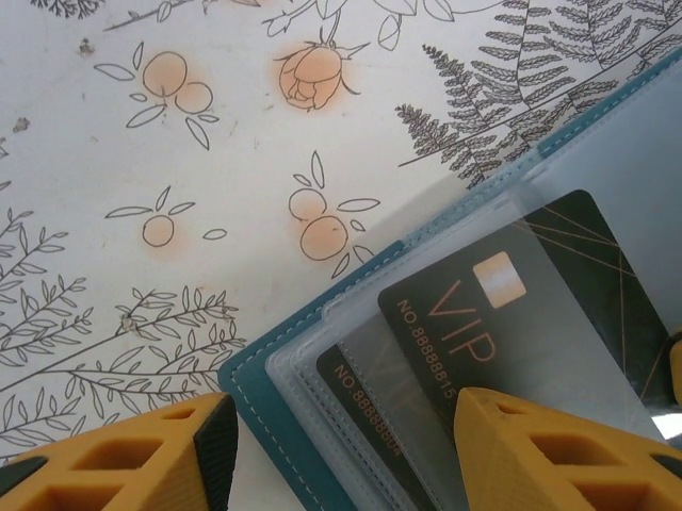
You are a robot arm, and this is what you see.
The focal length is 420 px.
If you measured straight from the card holder at x=268, y=395 to the point at x=421, y=18 with a ruler, what would you get, in mm? A rough figure will do.
110 millimetres
depth from camera for the card holder at x=268, y=395
[mm] A rough figure will do.
102 millimetres
Give me the range from the camera to the point at x=71, y=277. [mm] A rough figure will do.
107 millimetres
What's the z-distance of the point at x=85, y=296 from the camera, in mm? A rough figure will do.
107 millimetres
Camera distance of the point at x=379, y=224, in mm? A rough figure will do.
112 millimetres
Range to the point at x=334, y=52, in mm? A rough figure will do.
115 millimetres
The point at x=589, y=187 and the point at x=334, y=52: distance, in mm? A rough figure will do.
74 millimetres
What's the z-distance of the point at x=421, y=18 from the camera, in mm? A rough figure will do.
117 millimetres
